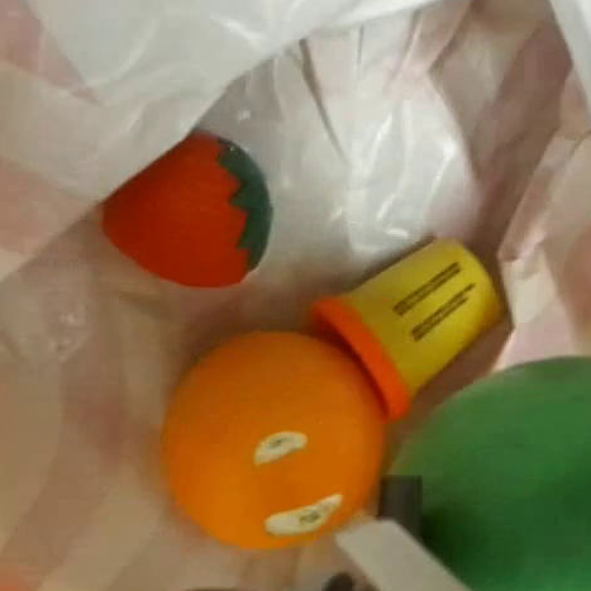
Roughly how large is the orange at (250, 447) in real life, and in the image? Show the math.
Real size ≈ 8.5 cm
Edge pixels: (163, 484), (380, 394)
Size in pixels = √((380 - 163)² + (484 - 394)²) = 235 px
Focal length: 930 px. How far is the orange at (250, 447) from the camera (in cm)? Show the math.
Distance = focal length · real size / size in pixels = 930 · 8.5 / 235 = 33.6 cm
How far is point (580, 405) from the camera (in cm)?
16.5
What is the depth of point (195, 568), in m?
0.37
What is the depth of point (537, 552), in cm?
14.9
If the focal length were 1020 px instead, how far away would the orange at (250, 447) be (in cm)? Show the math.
Distance = focal length · real size / size in pixels = 1020 · 8.5 / 235 = 36.9 cm
